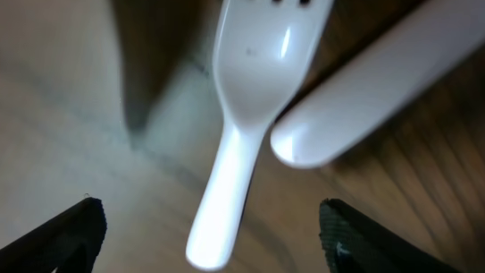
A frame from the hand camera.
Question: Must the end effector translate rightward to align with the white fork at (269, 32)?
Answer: Yes.

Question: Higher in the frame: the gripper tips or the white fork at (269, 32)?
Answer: The white fork at (269, 32).

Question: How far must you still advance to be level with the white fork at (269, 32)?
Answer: Around 0.7 centimeters.

